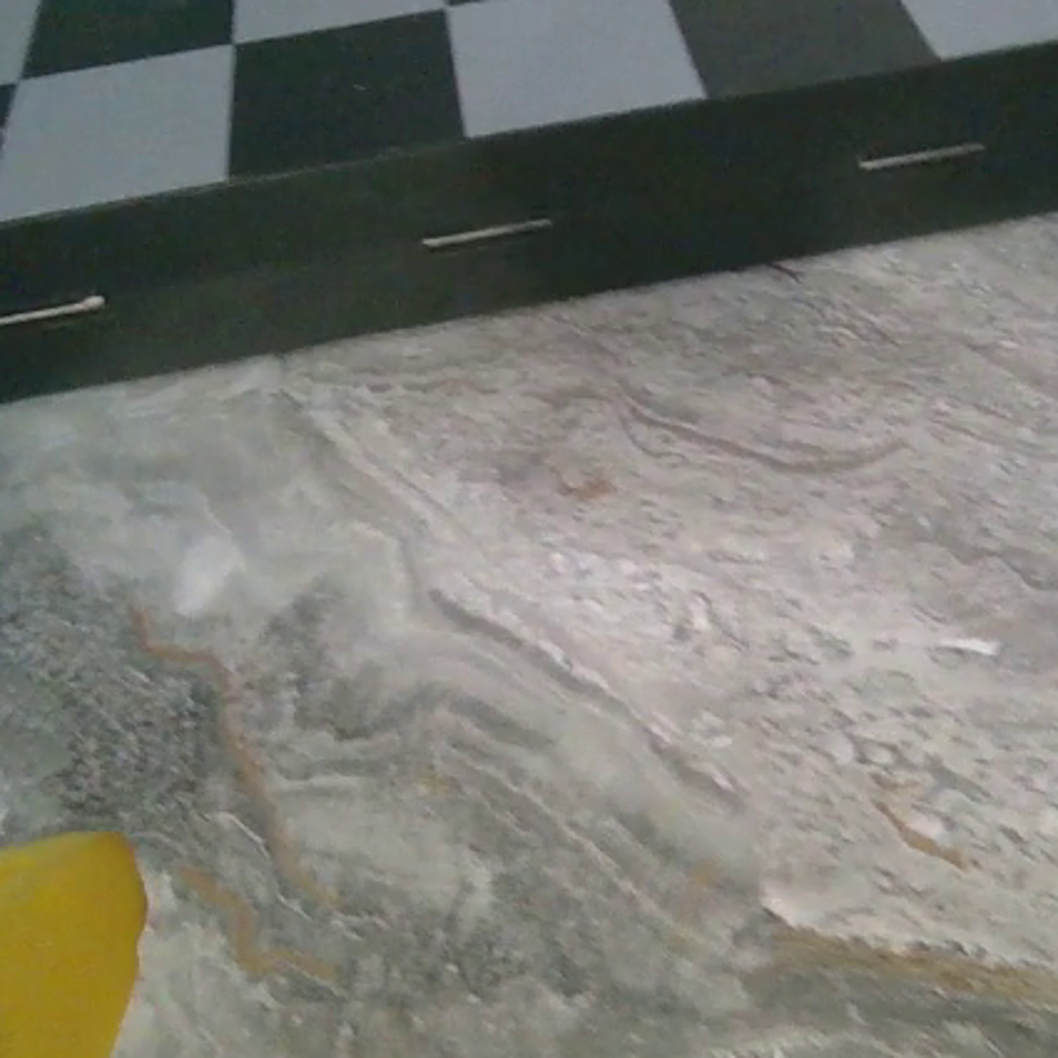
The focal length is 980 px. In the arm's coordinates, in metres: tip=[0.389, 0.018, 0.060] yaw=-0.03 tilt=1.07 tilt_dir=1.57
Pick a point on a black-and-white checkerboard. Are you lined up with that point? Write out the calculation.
Black-and-white checkerboard: at (469, 38)
Spot straight below the gripper: (635, 970)
Offset right in the picture ≈ -0.026 m
Offset up in the picture ≈ 0.146 m
Picture right, in the arm's axes = (cos(yaw), sin(yaw)) = (cos(-0.03), sin(-0.03)) = (1.000, -0.030)
Picture up, in the arm's axes = (-sin(yaw), cos(yaw)) = (0.030, 1.000)
Move = offset right × picture right + offset up × picture up = -0.026 × (1.000, -0.030) + 0.146 × (0.030, 1.000) = (-0.022, 0.147) m
Goal = tip + move = (0.389, 0.018) + (-0.022, 0.147) = (0.367, 0.165) m
Length of the move = √((-0.022)² + 0.147²) = 0.149 m
Lined up (within 0.02 m)? 0.149 ≥ 0.02, so no
